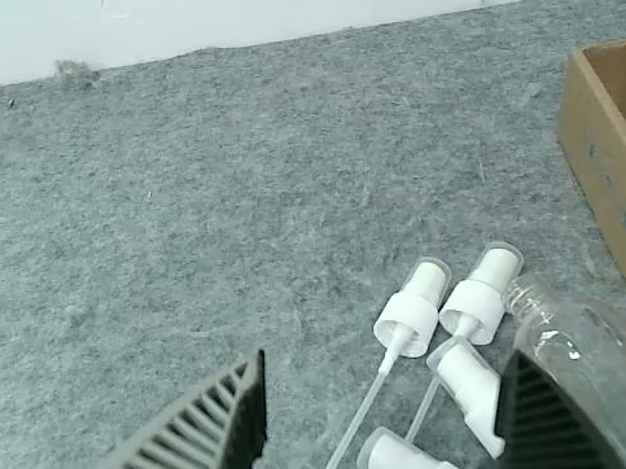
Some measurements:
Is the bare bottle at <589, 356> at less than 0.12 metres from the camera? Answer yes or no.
no
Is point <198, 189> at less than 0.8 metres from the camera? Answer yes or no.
yes
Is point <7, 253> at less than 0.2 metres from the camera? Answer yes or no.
no
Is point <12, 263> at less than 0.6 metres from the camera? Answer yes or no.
yes
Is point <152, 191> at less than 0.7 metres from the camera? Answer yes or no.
yes
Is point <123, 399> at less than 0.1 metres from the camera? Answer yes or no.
no
